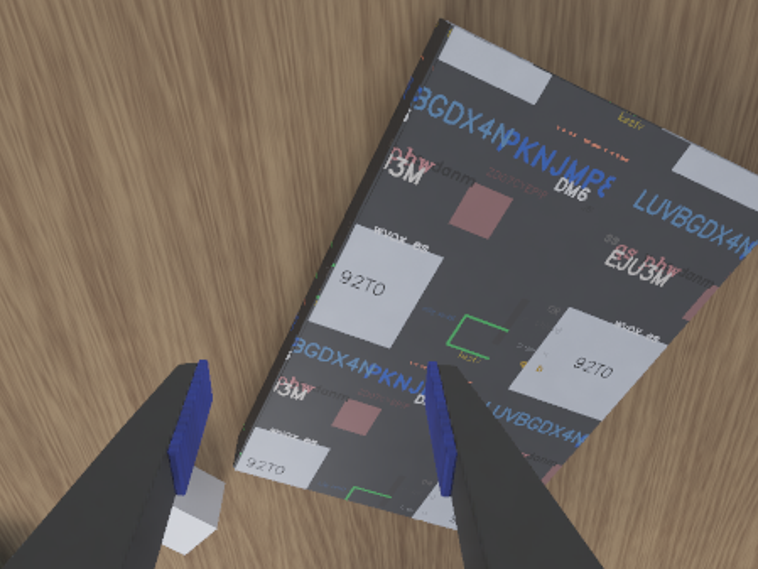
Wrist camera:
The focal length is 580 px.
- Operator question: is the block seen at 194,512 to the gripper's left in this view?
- yes
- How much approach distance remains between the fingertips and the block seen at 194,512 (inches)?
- That'd be 3.7 in.
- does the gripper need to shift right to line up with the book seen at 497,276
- yes
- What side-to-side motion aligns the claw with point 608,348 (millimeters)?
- I'd say 116 mm to the right.
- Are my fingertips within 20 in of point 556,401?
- yes
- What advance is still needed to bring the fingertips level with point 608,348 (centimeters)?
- Estimated 10.2 cm.
